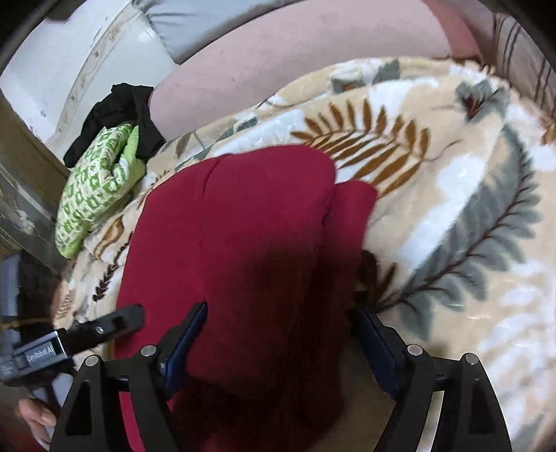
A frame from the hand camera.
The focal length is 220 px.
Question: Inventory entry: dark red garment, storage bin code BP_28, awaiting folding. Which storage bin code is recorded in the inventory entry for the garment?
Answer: BP_28

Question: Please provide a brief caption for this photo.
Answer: Gripper at a dark red cloth

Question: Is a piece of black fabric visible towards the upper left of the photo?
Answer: Yes, it is.

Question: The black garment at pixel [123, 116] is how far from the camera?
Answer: 43 cm

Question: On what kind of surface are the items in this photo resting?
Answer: They are resting on a cream fabric cover with a leaf pattern.

